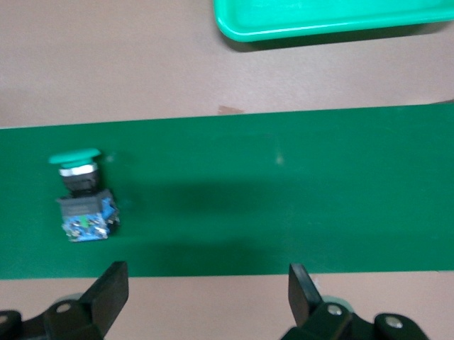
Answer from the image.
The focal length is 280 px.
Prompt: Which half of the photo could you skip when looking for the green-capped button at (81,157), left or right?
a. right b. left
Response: a.

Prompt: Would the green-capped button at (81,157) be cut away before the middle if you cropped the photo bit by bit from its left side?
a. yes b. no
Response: a.

